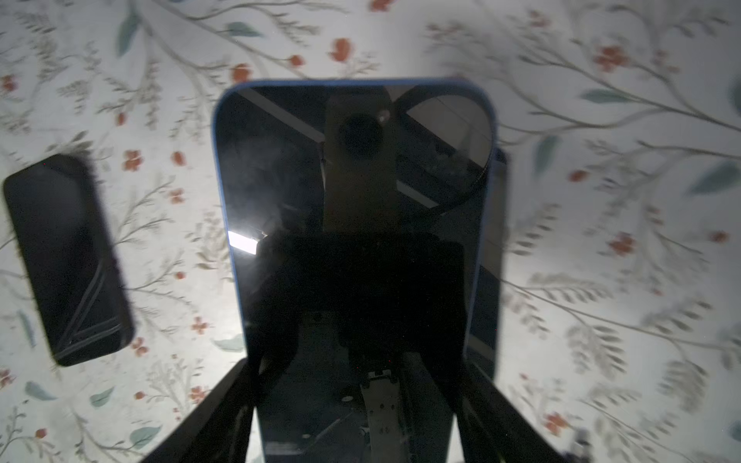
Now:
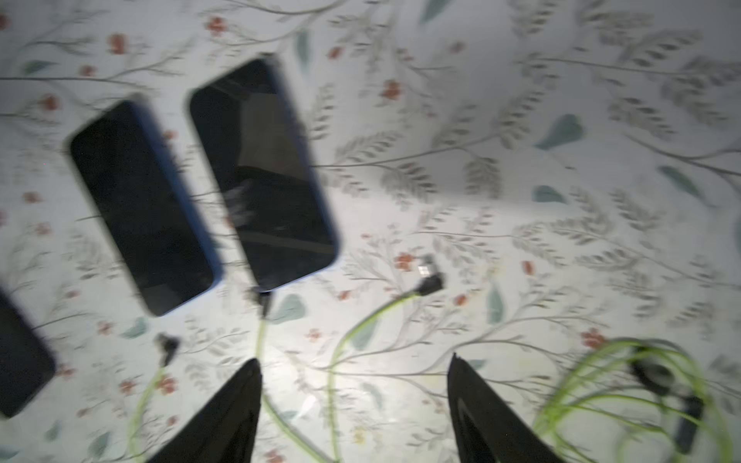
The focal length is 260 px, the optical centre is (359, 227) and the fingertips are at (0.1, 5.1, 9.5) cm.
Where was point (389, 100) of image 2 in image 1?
[616, 254]
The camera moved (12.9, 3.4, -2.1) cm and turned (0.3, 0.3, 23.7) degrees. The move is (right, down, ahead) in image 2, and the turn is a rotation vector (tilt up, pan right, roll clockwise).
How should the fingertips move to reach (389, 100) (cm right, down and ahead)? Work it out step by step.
In image 1: (616, 254)
Lens distortion: small
Without the rotation = (616, 254) rotated by (-0.3, -0.3, -23.7) degrees = (603, 150)
Disparity in x = 603 - 389 = 214 px
Pixels from centre = 603 - 359 = 244 px
Depth = (focal length × move right - pixels from centre × move ahead) / disparity = (260 × 12.9 - 244 × (-2.1)) / 214 = (3354 - (-512.4)) / 214 = 3866.4 / 214 = 18.1 cm
Right of the camera ≈ 2.1 cm
Down from the camera ≈ -8.2 cm
Offset = (right, down, depth) - fingertips = (2.1, -8.2, 18.1) - (0.1, 5.1, 9.5) = (2.0, -13.3, 8.6) cm
Would closing now pinch that exact spot? no
